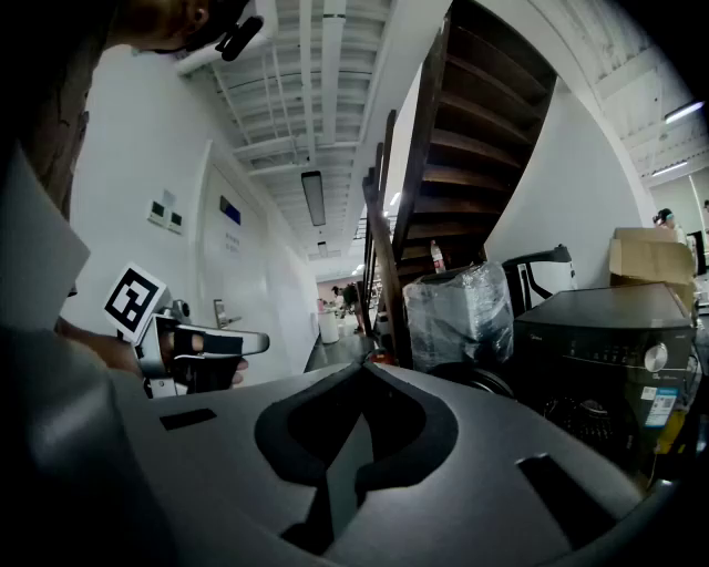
Prompt: How far from the camera would you say the point at (x=469, y=202) is in m? Roughly is fine. Just the number.
Response: 1.4

Prompt: How far from the camera would you say the staircase at (x=443, y=144) is in m? Roughly is fine. Just the number.
Response: 0.9

Prompt: How far from the camera would you say the point at (x=400, y=172) is in m? Roughly is fine. Just the number.
Response: 1.5

Prompt: How far from the camera would you say the point at (x=335, y=224) is in m? Roughly is fine. Just the number.
Response: 3.4

Prompt: How far from the camera would you say the point at (x=366, y=325) is in m? Roughly is fine. Just the number.
Response: 3.7

Prompt: How far from the camera would you say the point at (x=442, y=331) is in m? Roughly is fine. Just the number.
Response: 0.9

